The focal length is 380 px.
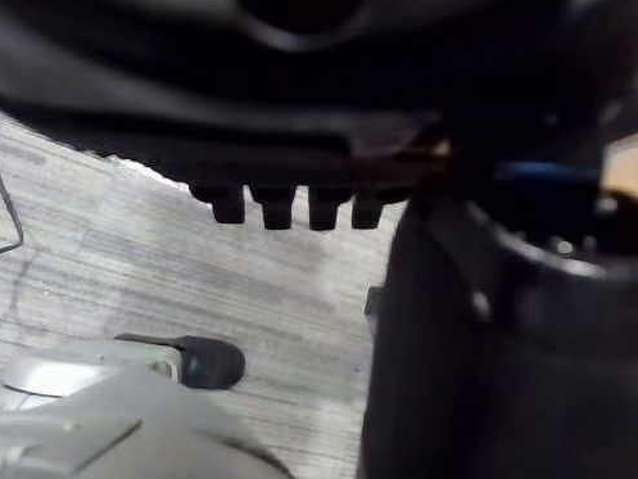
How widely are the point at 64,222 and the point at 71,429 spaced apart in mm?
525

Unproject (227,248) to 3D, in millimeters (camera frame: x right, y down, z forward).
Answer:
(-153, 16, 639)

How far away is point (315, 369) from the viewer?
681 millimetres

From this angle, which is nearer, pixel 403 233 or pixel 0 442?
pixel 403 233

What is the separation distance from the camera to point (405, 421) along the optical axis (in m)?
0.06

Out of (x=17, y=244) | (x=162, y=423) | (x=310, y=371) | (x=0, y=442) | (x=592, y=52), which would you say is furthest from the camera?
(x=310, y=371)

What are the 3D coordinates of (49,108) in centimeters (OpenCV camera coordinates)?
(-3.8, -1.8, 5.3)

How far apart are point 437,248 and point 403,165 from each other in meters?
0.01

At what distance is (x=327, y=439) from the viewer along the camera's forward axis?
0.68 meters

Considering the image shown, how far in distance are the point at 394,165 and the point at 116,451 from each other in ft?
0.35

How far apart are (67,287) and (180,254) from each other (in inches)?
6.21

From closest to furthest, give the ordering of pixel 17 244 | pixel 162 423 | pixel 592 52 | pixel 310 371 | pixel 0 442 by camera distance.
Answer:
1. pixel 592 52
2. pixel 0 442
3. pixel 162 423
4. pixel 17 244
5. pixel 310 371

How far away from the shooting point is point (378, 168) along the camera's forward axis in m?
0.06

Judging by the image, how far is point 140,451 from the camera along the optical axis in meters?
0.11

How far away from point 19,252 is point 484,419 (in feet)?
2.07

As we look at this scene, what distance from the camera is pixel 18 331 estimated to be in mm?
500

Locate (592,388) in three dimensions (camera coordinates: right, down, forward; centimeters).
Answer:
(3.4, 1.8, 4.8)

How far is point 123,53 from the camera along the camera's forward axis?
46 millimetres

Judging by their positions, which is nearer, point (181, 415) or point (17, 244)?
point (181, 415)

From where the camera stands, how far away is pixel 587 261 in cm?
4.7

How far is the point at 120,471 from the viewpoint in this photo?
0.09 meters

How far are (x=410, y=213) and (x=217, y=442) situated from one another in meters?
0.11

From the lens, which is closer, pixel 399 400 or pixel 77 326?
pixel 399 400
